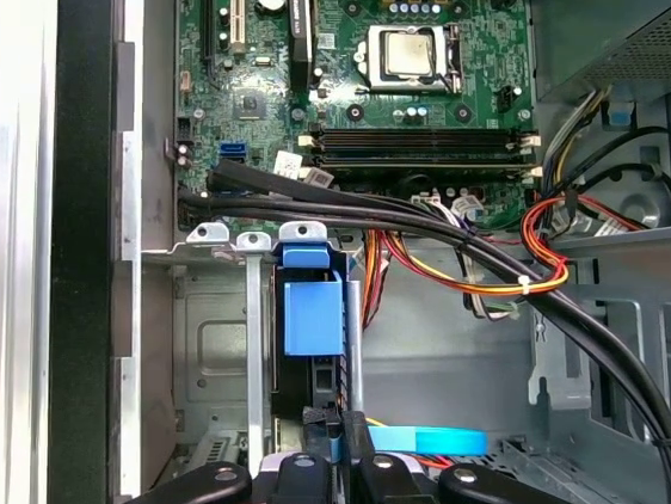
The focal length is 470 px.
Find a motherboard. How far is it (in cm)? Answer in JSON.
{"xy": [352, 69], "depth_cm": 32.4}
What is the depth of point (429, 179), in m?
0.292
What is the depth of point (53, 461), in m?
0.146
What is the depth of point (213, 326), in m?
0.318
